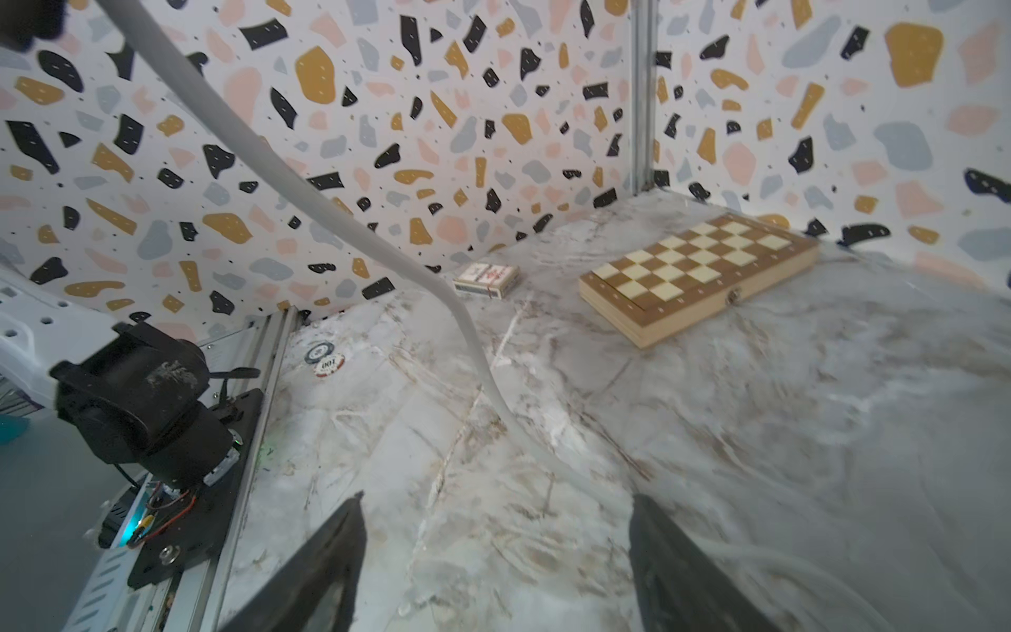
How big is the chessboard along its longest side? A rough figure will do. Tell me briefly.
Best guess, 245mm.
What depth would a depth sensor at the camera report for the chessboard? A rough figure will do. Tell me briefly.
Looks like 405mm.
